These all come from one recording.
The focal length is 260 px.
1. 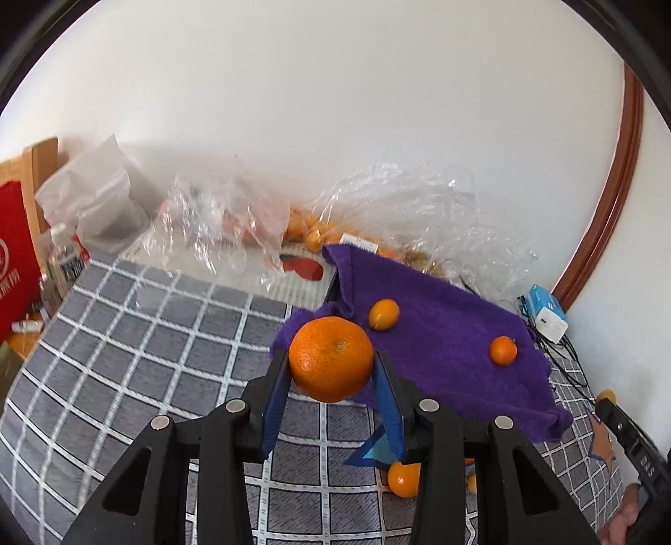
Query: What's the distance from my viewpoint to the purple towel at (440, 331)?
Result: Roughly 0.318 meters
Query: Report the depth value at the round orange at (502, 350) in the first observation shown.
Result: Roughly 0.284 meters
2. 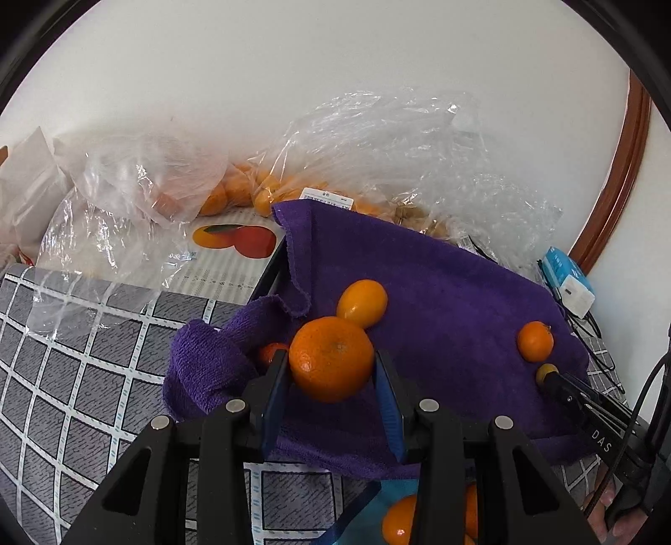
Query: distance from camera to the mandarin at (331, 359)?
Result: Roughly 0.101 meters
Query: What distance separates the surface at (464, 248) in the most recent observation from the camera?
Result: Roughly 0.251 meters
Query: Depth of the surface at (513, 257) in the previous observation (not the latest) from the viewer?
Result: Roughly 0.384 meters
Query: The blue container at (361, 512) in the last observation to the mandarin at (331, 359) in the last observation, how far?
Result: Roughly 0.089 meters
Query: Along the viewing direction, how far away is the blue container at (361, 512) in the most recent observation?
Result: Roughly 0.097 meters
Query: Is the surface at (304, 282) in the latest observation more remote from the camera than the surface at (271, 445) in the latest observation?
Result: Yes
